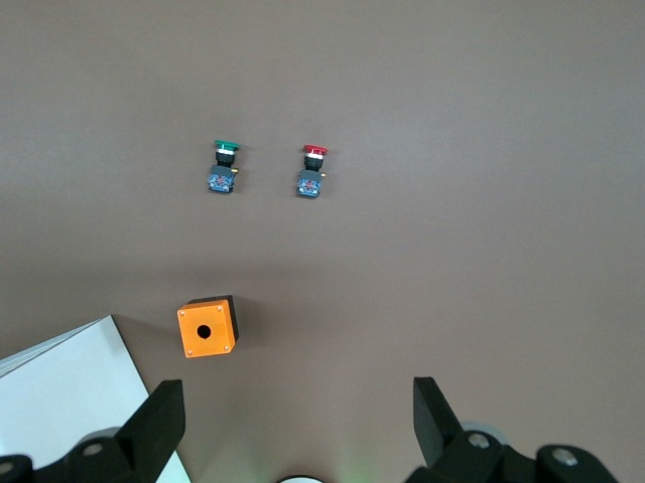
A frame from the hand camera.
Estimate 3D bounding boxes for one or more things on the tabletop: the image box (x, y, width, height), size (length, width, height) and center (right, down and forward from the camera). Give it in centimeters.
1. orange box: [177, 295, 62, 63]; [8.6, 8.4, 6.3]; [-17.7, 13.1, 63.1] cm

